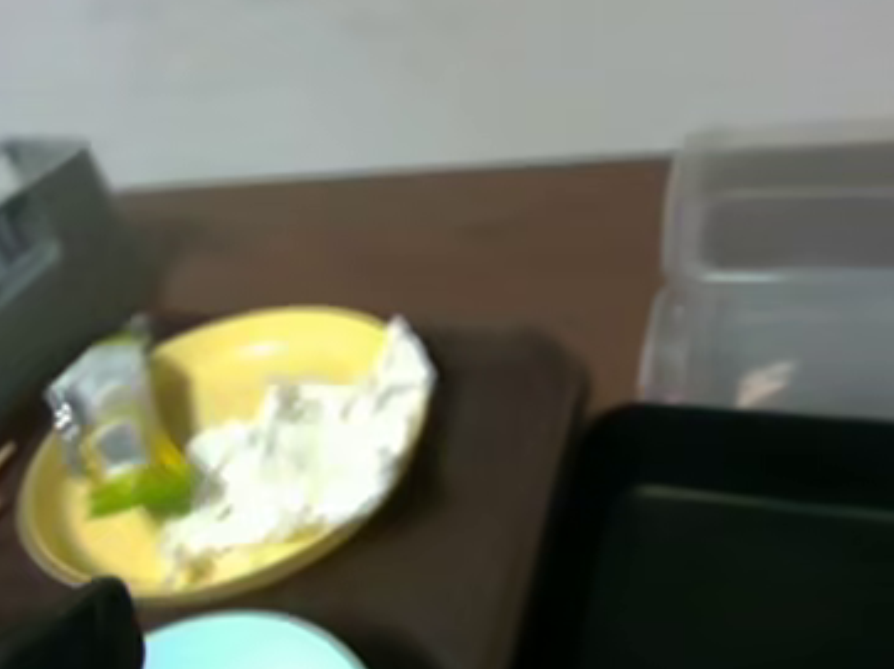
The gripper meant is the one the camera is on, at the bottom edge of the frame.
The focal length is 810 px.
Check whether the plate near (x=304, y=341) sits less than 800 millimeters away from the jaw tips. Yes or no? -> Yes
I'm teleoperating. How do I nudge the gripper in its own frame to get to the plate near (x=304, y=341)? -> 117 millimeters to the left, 103 millimeters down, 321 millimeters forward
